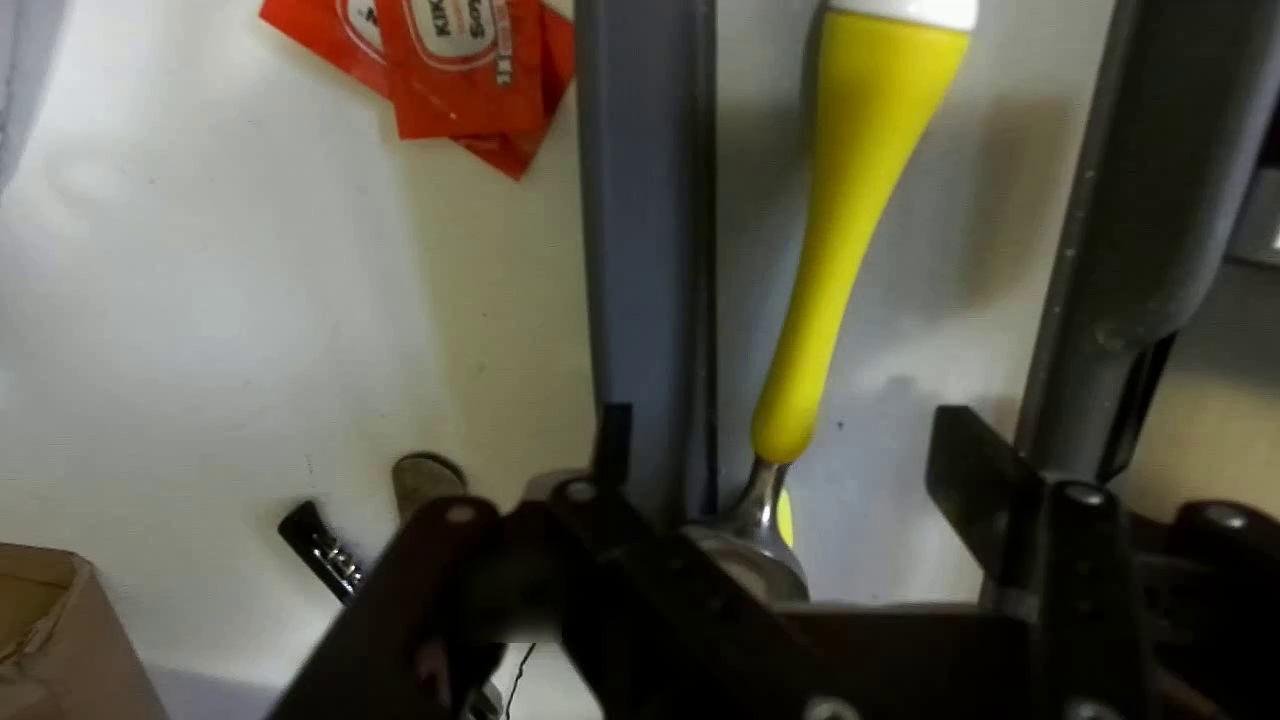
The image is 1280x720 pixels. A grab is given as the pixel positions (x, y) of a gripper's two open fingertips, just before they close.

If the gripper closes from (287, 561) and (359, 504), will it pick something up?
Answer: Yes

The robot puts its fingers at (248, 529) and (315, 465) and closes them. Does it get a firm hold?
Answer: No

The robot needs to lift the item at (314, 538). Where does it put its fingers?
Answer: [[300, 570], [366, 518]]

